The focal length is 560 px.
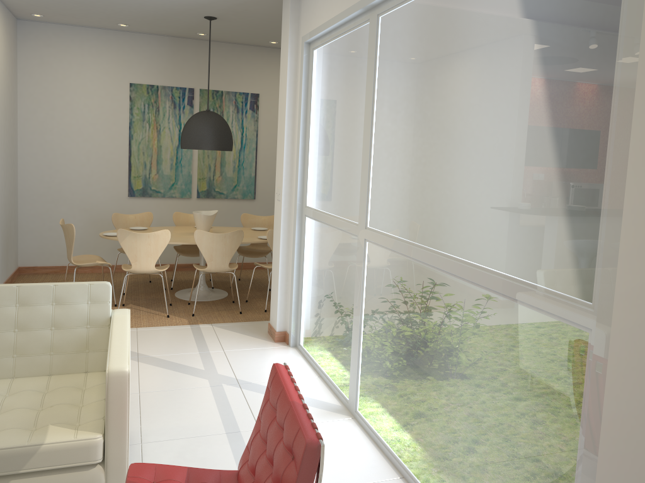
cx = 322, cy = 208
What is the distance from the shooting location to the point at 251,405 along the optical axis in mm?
3776

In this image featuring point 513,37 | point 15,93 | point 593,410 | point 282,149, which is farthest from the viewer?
point 15,93

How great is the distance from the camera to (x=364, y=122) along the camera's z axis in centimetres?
360

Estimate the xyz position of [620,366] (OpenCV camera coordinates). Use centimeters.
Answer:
(88, 46, 164)

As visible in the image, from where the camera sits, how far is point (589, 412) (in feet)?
5.73

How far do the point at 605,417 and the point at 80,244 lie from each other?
22.8ft

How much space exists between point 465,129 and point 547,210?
0.64 metres

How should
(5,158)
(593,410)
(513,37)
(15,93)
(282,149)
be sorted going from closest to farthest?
(593,410) → (513,37) → (282,149) → (5,158) → (15,93)

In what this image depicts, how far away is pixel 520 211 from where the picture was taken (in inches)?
85.4

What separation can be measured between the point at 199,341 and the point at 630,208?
4.10 m

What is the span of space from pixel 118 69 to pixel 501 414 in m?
6.60

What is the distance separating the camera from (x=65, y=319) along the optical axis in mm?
3108

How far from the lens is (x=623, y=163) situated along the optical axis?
1640 mm

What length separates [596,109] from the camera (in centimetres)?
182

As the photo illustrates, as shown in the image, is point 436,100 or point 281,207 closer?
point 436,100

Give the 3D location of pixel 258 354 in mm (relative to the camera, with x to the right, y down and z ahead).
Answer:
(-543, 1241, 4740)

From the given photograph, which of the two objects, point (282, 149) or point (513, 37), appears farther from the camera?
point (282, 149)

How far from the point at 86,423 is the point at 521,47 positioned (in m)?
2.51

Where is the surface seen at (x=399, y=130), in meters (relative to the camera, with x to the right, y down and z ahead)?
(0.43, -0.44, 3.16)

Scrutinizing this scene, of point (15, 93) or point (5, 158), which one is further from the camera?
point (15, 93)

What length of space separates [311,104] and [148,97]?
140 inches

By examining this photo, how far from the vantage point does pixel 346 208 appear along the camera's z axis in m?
3.91

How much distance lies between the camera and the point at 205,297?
6446 millimetres
